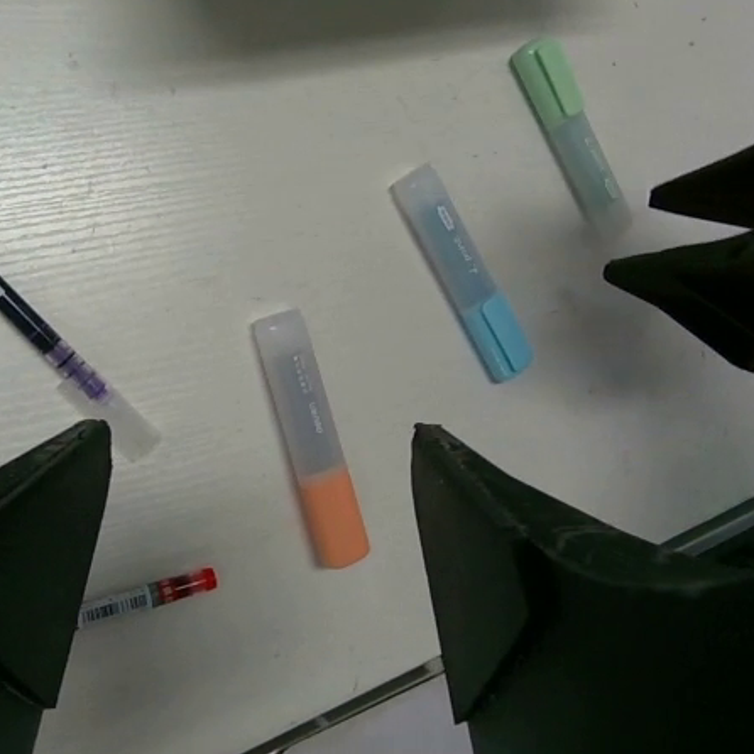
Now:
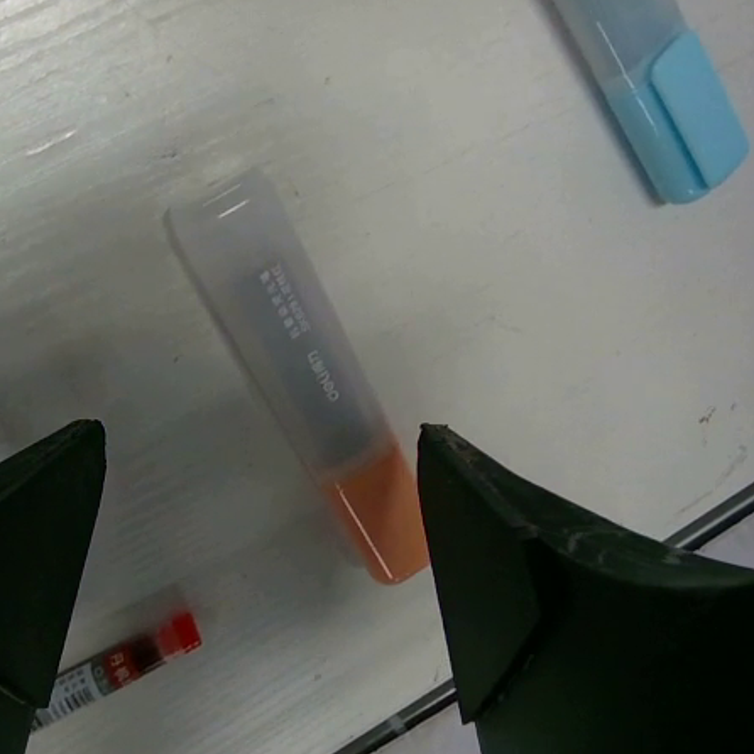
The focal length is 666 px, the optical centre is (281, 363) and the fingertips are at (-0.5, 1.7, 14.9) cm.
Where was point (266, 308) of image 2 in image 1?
[293, 374]
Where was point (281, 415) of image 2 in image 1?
[288, 439]
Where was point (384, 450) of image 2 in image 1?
[340, 471]
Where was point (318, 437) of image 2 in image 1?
[306, 453]
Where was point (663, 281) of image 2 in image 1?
[499, 427]
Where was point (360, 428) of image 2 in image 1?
[330, 454]
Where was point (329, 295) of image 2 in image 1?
[323, 381]
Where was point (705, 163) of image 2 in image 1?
[513, 360]
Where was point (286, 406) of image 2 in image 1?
[292, 431]
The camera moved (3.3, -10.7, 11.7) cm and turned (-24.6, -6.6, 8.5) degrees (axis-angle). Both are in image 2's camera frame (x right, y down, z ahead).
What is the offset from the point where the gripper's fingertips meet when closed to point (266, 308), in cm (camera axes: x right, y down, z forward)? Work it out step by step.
Match in image 1: (293, 374)
Lens distortion: small
With the camera's turn undone = (293, 374) rotated by (24.6, 6.6, -8.5) degrees = (355, 62)
Parallax in y = 62 − 308 = -246 px
Pixels from centre = 62 − 363 = -301 px
Depth = (focal length × move down − pixels from centre × move ahead) ÷ parallax = (666 × (-10.7) − (-301) × 11.7) ÷ (-246) = (-7126.2 − (-3521.7)) ÷ (-246) = -3604.5 ÷ (-246) = 14.7 cm
Right of the camera = (x − centre x) × depth ÷ focal length = (266 − 281) × 14.7 ÷ 666 = -0.3 cm
Down from the camera = (y − centre y) × depth ÷ focal length = (308 − 363) × 14.7 ÷ 666 = -1.2 cm
Offset = (right, down, depth) − fingertips = (-0.3, -1.2, 14.7) − (-0.5, 1.7, 14.9) = (0.2, -2.9, -0.2) cm
Would the fingertips close on that exact spot? no
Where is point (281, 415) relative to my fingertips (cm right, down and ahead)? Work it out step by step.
Match in image 1: (288, 439)
Lens distortion: small
With the camera's turn undone = (288, 439) rotated by (24.6, 6.6, -8.5) degrees = (358, 138)
Parallax in y = 138 − 415 = -277 px
Pixels from centre = 138 − 363 = -225 px
Depth = (focal length × move down − pixels from centre × move ahead) ÷ parallax = (666 × (-10.7) − (-225) × 11.7) ÷ (-277) = (-7126.2 − (-2632.5)) ÷ (-277) = -4493.7 ÷ (-277) = 16.2 cm
Right of the camera = (x − centre x) × depth ÷ focal length = (281 − 281) × 16.2 ÷ 666 = 0.0 cm
Down from the camera = (y − centre y) × depth ÷ focal length = (415 − 363) × 16.2 ÷ 666 = 1.3 cm
Offset = (right, down, depth) − fingertips = (0.0, 1.3, 16.2) − (-0.5, 1.7, 14.9) = (0.5, -0.4, 1.3) cm
Would the fingertips close on that exact spot? maybe
